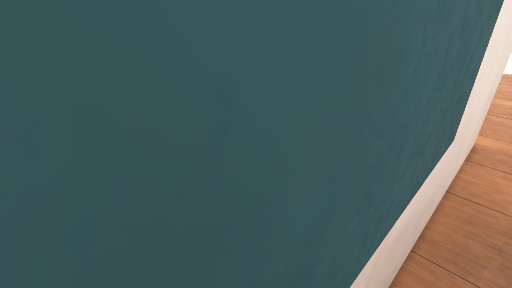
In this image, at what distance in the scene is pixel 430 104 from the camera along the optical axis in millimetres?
558

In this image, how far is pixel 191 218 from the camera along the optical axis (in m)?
0.182

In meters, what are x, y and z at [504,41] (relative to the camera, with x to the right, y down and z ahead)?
(1.277, -0.527, 1.460)

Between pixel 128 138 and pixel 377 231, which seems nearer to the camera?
pixel 128 138

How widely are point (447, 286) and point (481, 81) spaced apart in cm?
101.7

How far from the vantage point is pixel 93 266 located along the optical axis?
0.143 metres

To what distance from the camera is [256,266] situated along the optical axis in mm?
267

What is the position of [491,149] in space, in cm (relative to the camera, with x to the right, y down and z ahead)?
(194.0, 4.5, 234.1)

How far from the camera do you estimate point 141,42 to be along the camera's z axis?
0.123 metres

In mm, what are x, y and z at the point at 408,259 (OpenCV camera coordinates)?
(840, 636, 1564)

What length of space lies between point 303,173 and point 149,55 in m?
0.185

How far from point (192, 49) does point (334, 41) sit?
5.40 inches

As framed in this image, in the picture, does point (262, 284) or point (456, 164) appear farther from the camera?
point (456, 164)

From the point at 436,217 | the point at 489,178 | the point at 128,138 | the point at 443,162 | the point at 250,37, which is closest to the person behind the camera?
the point at 128,138

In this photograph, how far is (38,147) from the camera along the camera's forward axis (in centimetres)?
10.8

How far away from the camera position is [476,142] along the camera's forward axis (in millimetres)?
2438

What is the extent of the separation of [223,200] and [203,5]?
0.403ft

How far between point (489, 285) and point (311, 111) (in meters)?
1.775

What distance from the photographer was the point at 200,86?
0.500 ft

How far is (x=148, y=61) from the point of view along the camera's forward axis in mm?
128

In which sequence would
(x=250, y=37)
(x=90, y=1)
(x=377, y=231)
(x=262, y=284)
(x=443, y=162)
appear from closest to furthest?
1. (x=90, y=1)
2. (x=250, y=37)
3. (x=262, y=284)
4. (x=377, y=231)
5. (x=443, y=162)

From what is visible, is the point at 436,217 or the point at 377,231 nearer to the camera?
the point at 377,231

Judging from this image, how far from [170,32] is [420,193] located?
125.4cm
